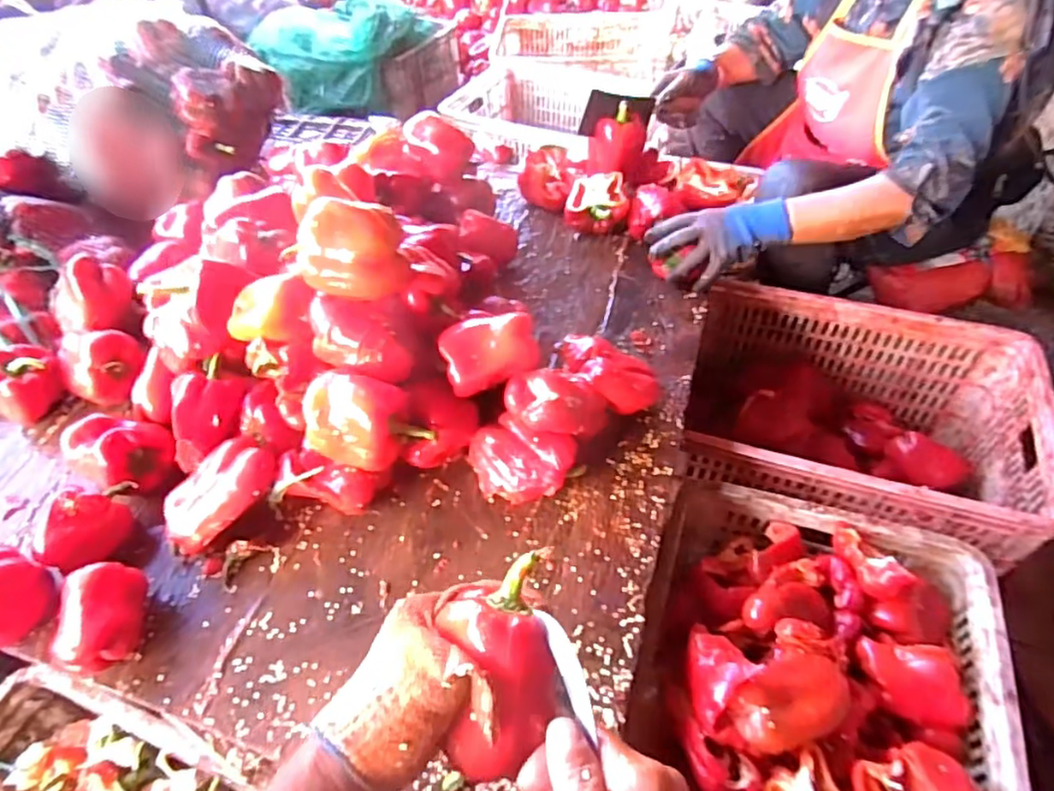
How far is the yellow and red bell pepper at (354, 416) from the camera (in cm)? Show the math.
Endpoints: (301, 405), (407, 405)
Actual span ≈ 10.6 cm
Span in pixels = 407 − 301 = 106 px
Focal length ≈ 640 px
Depth = focal length × actual span ÷ span in pixels = 640 × 10.6 ÷ 106 = 64.0 cm
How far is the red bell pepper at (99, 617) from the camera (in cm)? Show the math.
Endpoints: (100, 562), (100, 670)
Actual span ≈ 10.2 cm
Span in pixels = 670 − 562 = 108 px
Depth = focal length × actual span ÷ span in pixels = 640 × 10.2 ÷ 108 = 60.4 cm
